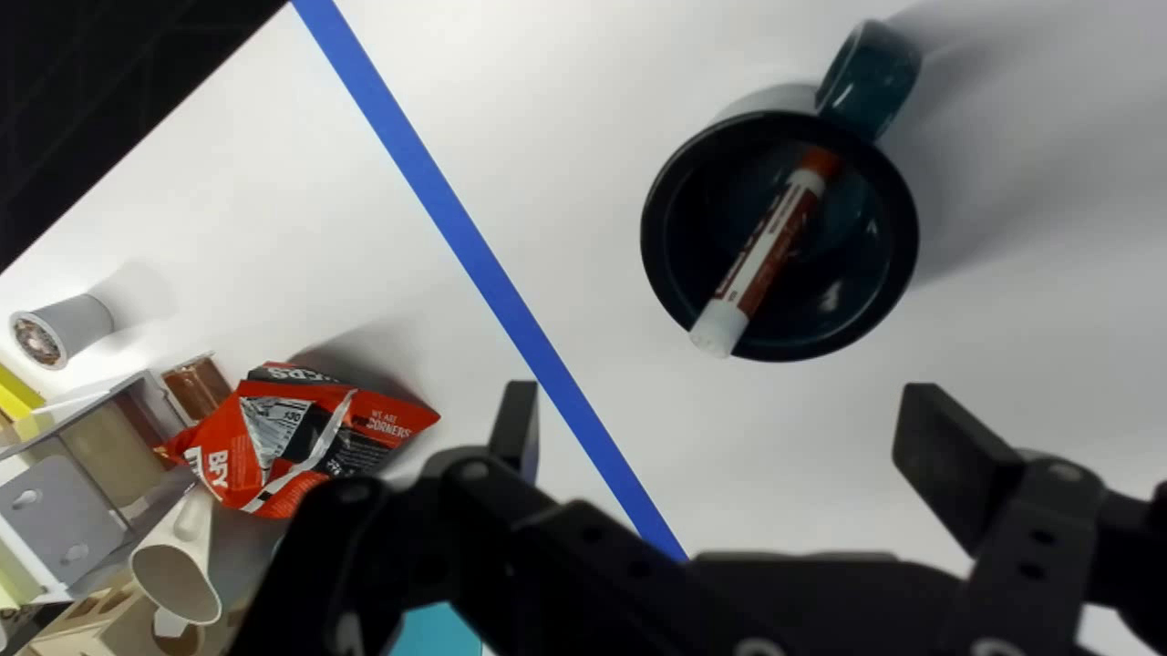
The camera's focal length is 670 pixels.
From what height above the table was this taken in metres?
approximately 0.350 m
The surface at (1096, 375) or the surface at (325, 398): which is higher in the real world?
the surface at (325, 398)
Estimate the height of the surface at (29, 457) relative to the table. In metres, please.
approximately 0.105 m
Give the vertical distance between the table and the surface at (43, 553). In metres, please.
approximately 0.138 m
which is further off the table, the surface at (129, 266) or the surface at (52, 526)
the surface at (52, 526)
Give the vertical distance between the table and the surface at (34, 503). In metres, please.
approximately 0.123 m
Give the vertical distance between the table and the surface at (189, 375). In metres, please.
approximately 0.016 m
